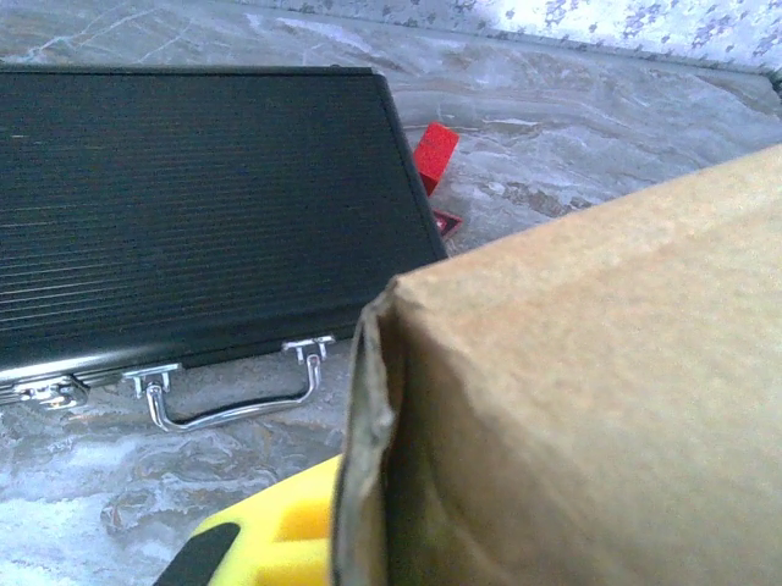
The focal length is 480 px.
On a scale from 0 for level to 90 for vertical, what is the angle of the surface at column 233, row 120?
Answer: 1°.
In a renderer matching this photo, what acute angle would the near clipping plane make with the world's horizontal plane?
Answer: 28°.
